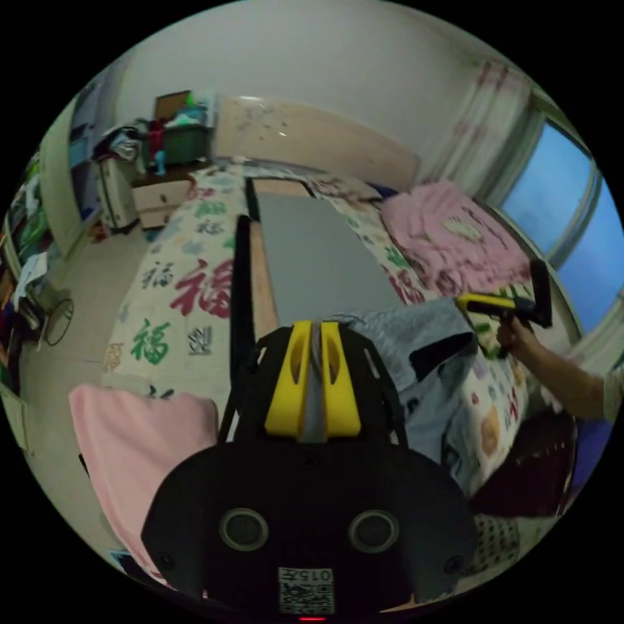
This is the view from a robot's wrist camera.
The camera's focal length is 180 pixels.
Please determine whether the surface at x=409, y=234 is closer to the camera than the surface at x=160, y=278. Answer yes or no. -> no
Please determine whether the surface at x=425, y=194 is closer to the camera than the surface at x=199, y=371. Answer yes or no. -> no
Please determine whether the surface at x=408, y=231 is closer to the camera than the surface at x=311, y=180. Answer yes or no. -> yes
I want to know how far the surface at x=160, y=278 is from the surface at x=409, y=234. -> 1399 millimeters
how far away is the surface at x=311, y=180 from the surface at x=199, y=371 -> 1745 millimeters
What's the depth of the surface at x=333, y=210 in this frame? -> 1147 millimeters
